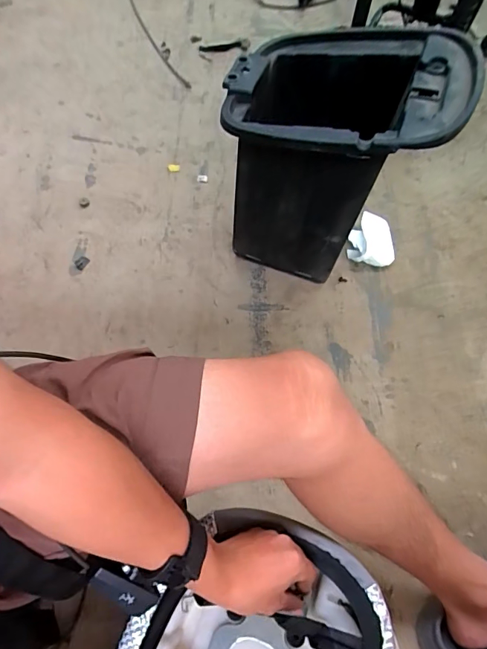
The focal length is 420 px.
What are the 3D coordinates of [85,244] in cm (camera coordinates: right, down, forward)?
(-31.3, -15.7, 83.0)

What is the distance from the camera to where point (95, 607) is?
1.752 ft

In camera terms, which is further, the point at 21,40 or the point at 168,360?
the point at 21,40

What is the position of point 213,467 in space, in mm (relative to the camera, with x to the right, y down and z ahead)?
(-27, 128, 364)

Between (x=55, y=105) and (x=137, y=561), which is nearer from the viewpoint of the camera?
(x=137, y=561)

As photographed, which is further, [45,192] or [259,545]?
[45,192]

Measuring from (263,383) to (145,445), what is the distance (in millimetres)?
114

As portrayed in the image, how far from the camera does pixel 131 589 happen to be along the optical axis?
349 millimetres

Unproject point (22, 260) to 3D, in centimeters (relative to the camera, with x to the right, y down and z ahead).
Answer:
(-42.7, -12.3, 80.3)

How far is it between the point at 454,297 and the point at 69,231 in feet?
2.497

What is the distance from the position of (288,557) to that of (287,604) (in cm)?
6.3

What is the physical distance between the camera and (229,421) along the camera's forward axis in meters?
0.350

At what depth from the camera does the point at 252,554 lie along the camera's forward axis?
39.6 cm

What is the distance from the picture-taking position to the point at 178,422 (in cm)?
34.6

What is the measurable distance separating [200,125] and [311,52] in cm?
41.9

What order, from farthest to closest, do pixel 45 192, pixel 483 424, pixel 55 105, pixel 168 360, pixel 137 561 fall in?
1. pixel 55 105
2. pixel 45 192
3. pixel 483 424
4. pixel 168 360
5. pixel 137 561

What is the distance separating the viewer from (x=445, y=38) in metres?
0.571

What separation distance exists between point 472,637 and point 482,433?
0.967 feet

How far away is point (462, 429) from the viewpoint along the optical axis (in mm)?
679

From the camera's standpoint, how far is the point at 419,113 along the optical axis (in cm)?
51.9

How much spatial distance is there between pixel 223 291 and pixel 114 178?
374 mm

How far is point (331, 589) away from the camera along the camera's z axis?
0.439 m

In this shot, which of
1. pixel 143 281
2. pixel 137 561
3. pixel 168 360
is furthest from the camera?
pixel 143 281
